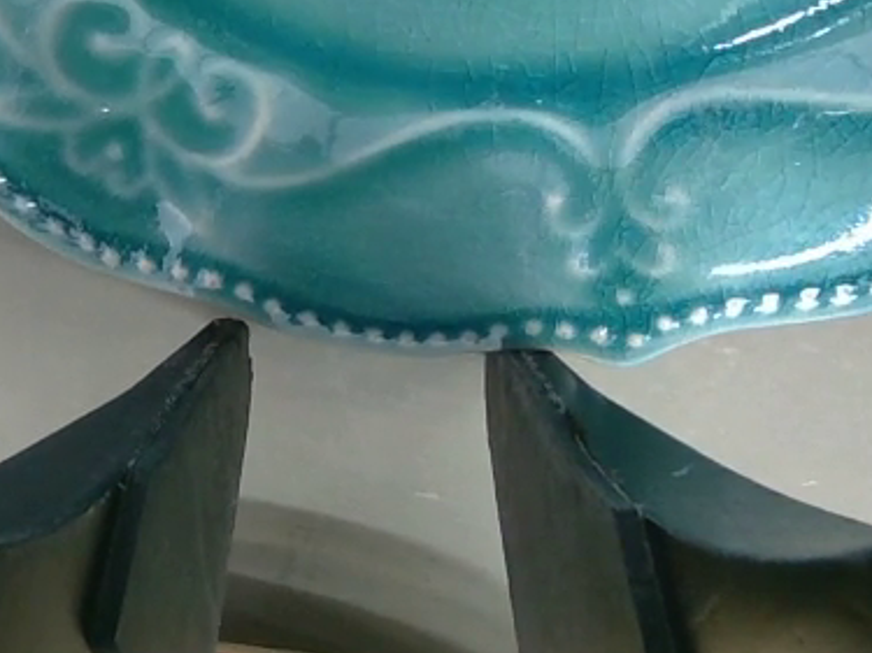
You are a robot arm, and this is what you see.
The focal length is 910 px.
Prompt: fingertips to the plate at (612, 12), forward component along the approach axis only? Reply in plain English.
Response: Looks like 0.011 m.

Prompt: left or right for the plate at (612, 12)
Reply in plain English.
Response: I'd say right.

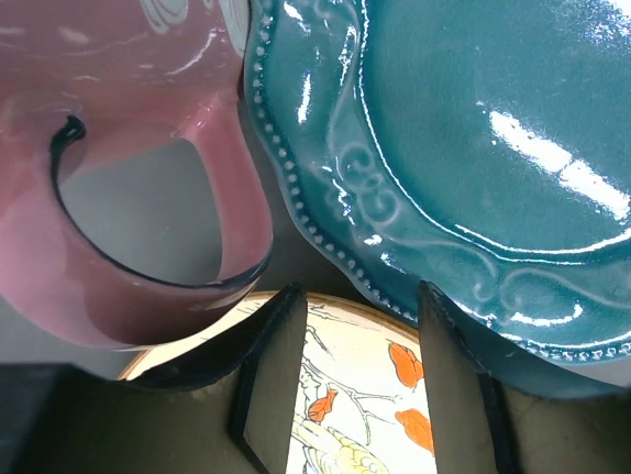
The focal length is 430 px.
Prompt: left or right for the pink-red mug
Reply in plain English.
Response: I'd say left.

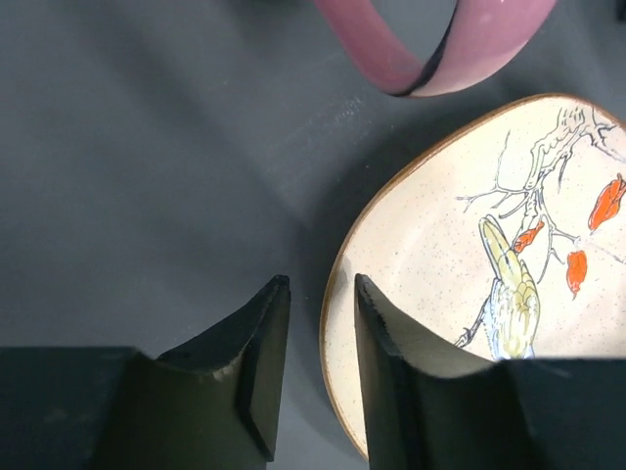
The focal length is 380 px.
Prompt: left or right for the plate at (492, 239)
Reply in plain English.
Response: I'd say right.

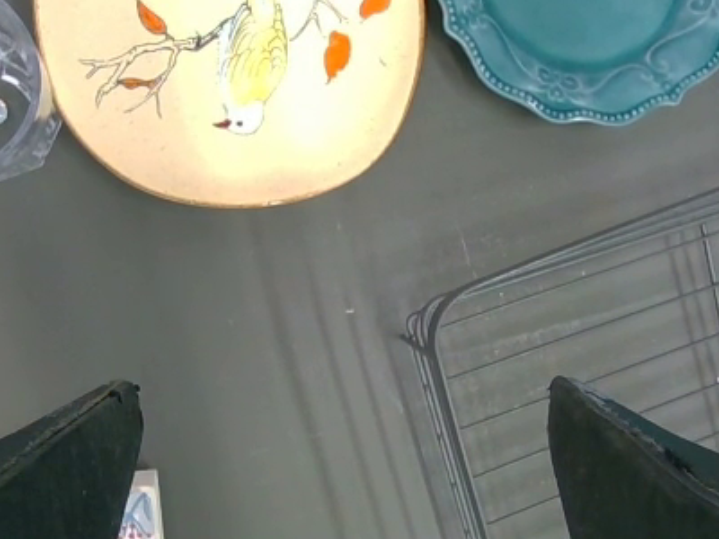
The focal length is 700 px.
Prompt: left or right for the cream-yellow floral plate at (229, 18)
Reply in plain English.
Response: I'd say left.

